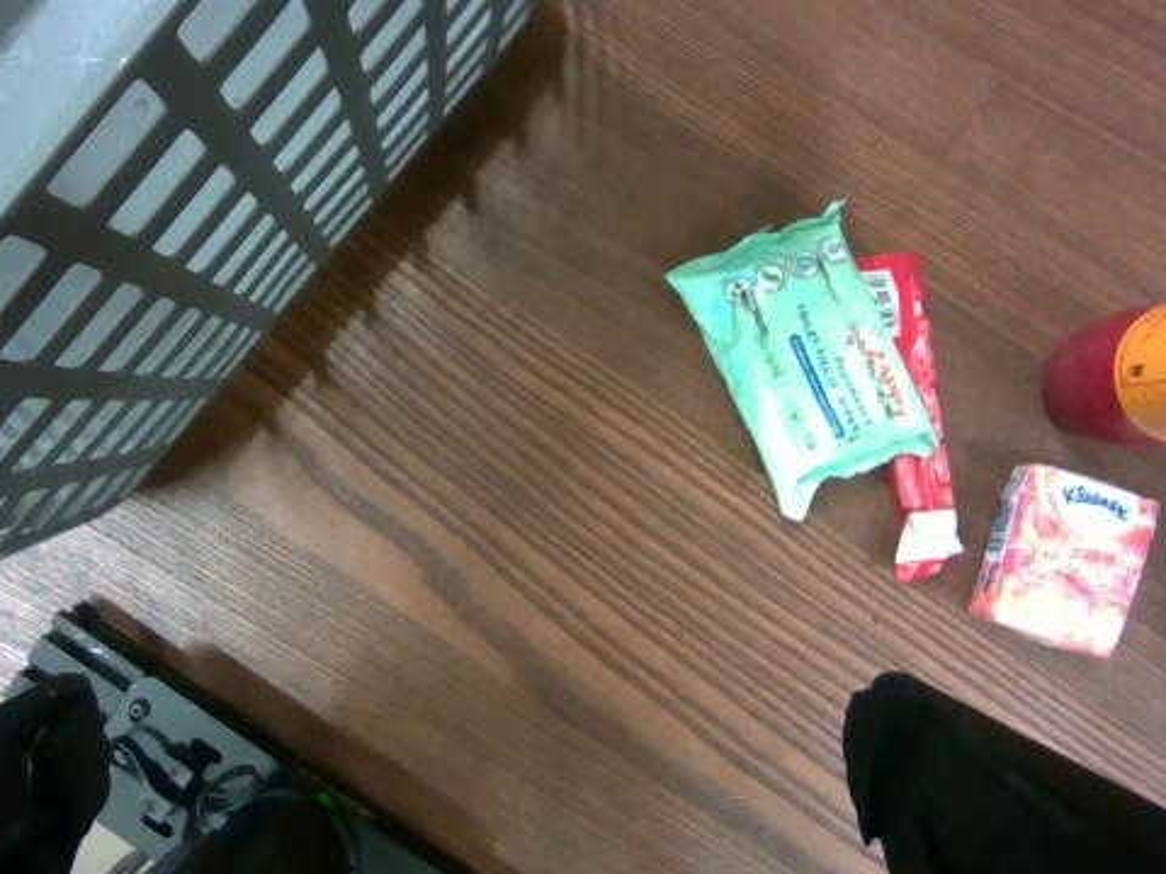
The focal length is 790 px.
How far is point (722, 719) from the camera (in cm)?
37.1
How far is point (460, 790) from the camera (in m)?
0.374
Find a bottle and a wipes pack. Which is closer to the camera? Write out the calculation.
Bottle: at (1152, 377), depth ≈ 30.6 cm
Wipes pack: at (773, 294), depth ≈ 34.6 cm
Compare the depths: 30.6 < 34.6
Closer to the camera: bottle
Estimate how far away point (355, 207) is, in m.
0.310
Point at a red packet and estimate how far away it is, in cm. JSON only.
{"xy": [892, 270], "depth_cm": 36.7}
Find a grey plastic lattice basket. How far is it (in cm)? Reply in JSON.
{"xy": [163, 144], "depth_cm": 15.8}
